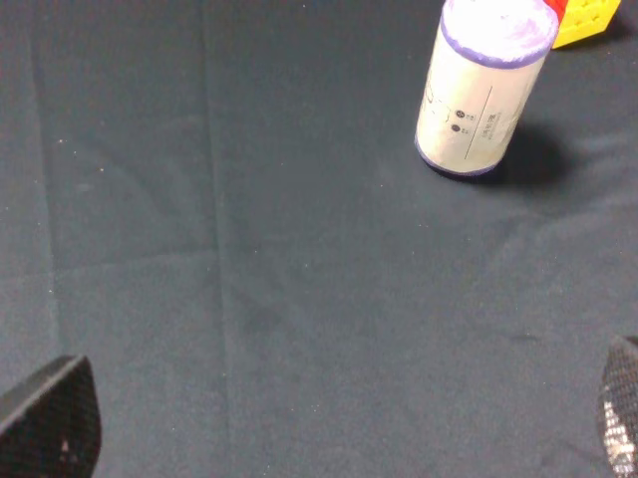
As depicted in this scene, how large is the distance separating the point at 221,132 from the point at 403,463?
26.0 centimetres

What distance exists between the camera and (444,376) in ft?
1.171

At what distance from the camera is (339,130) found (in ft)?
1.483

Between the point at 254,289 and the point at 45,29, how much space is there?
0.299 metres

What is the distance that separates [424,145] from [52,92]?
284mm

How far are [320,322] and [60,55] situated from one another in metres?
0.308

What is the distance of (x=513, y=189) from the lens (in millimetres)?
427

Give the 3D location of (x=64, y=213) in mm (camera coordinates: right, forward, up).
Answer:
(-170, 411, 15)

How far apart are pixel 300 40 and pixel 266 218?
0.576 ft

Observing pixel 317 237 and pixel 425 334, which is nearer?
pixel 425 334

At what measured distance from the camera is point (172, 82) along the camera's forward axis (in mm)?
475

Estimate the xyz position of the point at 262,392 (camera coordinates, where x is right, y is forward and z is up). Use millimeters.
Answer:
(-32, 350, -91)

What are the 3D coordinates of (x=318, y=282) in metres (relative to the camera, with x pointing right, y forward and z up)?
(0.001, 0.387, -0.030)

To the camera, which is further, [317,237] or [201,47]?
[201,47]

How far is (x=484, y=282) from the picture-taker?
15.34 inches

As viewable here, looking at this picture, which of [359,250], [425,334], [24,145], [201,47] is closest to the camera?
[425,334]

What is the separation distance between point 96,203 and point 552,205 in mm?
313

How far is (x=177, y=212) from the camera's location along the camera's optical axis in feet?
1.354

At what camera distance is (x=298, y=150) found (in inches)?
17.39

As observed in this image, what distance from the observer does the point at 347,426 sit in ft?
1.120

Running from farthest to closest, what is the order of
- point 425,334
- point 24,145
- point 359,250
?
point 24,145 → point 359,250 → point 425,334

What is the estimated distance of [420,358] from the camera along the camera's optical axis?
1.190 ft

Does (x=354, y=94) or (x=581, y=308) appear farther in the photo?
(x=354, y=94)
